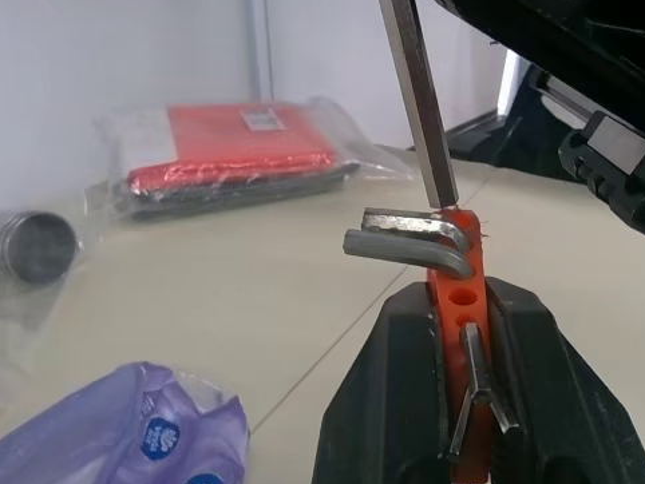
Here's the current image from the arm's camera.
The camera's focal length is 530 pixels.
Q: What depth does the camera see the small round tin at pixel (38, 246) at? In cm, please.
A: around 42.6 cm
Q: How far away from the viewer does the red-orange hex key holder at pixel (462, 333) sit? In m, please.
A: around 0.077 m
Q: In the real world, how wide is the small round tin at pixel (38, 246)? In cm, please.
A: around 6.0 cm
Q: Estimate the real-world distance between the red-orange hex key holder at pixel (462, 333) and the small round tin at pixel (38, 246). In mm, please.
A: around 464 mm
